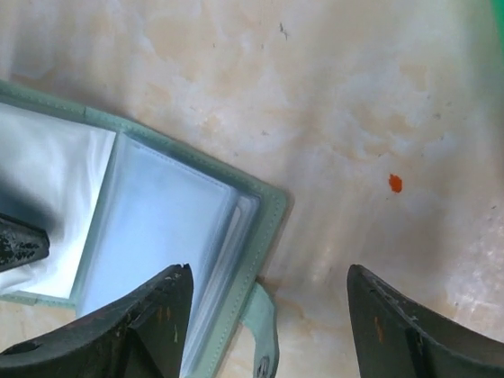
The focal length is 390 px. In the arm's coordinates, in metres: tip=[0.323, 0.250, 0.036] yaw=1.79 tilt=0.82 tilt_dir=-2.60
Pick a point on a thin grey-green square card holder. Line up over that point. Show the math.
Thin grey-green square card holder: pixel (140, 206)
Going straight down, the gripper lands at: (281, 262)
Gap right in the image ≈ -0.065 m
Gap up in the image ≈ 0.023 m
Image right, in the arm's axes = (cos(yaw), sin(yaw)) = (cos(1.79), sin(1.79)) = (-0.217, 0.976)
Image up, in the arm's axes = (-sin(yaw), cos(yaw)) = (-0.976, -0.217)
Move = gap right × image right + gap up × image up = -0.065 × (-0.217, 0.976) + 0.023 × (-0.976, -0.217) = (-0.008, -0.068) m
New position = tip + move = (0.323, 0.250) + (-0.008, -0.068) = (0.315, 0.182) m
Length of the move = √((-0.008)² + (-0.068)²) = 0.068 m
Lined up before moving (within 0.02 m)? 0.068 ≥ 0.02, so no
